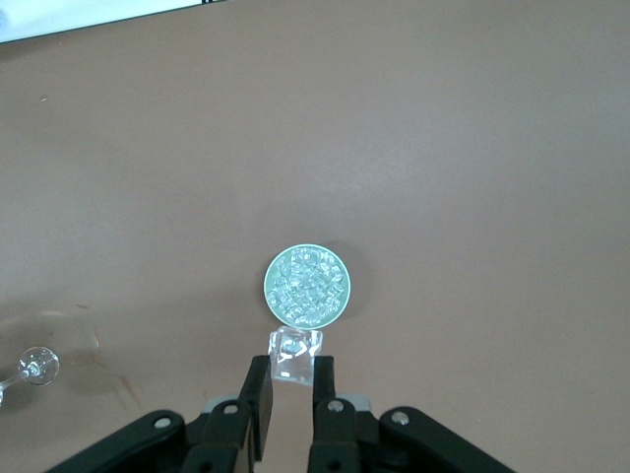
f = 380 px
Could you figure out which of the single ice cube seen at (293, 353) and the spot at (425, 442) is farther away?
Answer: The single ice cube seen at (293, 353), by depth.
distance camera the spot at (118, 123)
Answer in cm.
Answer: Around 63.3 cm.
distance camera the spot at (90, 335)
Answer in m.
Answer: Roughly 0.655 m from the viewpoint.
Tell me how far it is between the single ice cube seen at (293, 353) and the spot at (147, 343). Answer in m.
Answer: Around 0.575 m, point to point.
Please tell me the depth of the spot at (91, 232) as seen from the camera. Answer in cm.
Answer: Maybe 64.4 cm.
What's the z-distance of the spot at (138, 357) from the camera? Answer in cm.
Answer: Its depth is about 65.6 cm.
